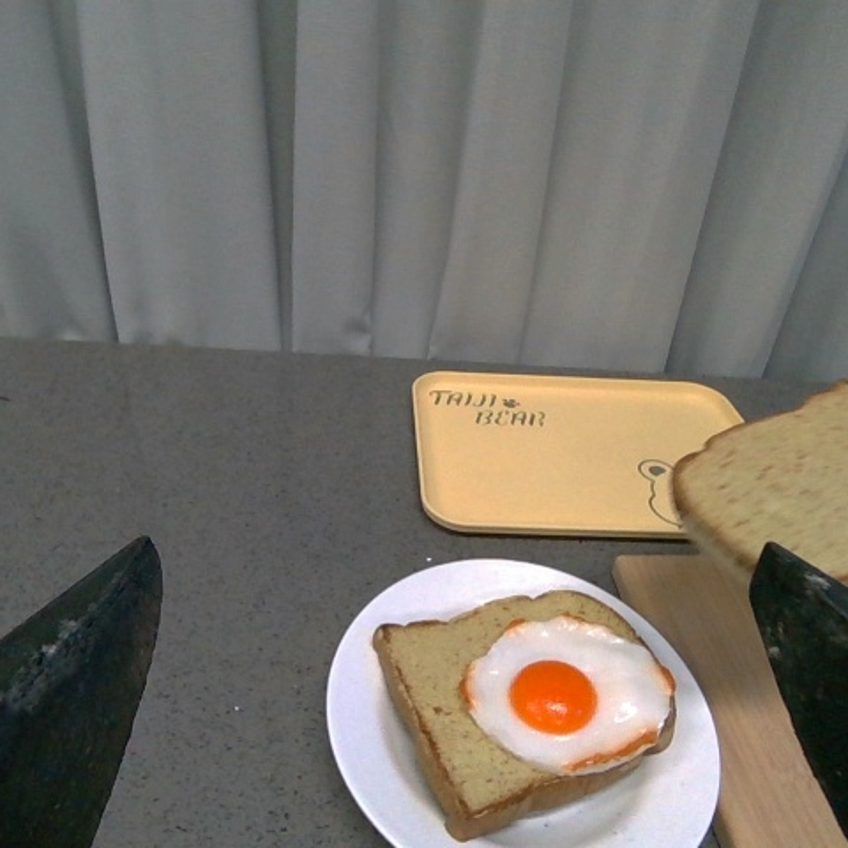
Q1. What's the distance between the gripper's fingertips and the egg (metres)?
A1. 0.262 m

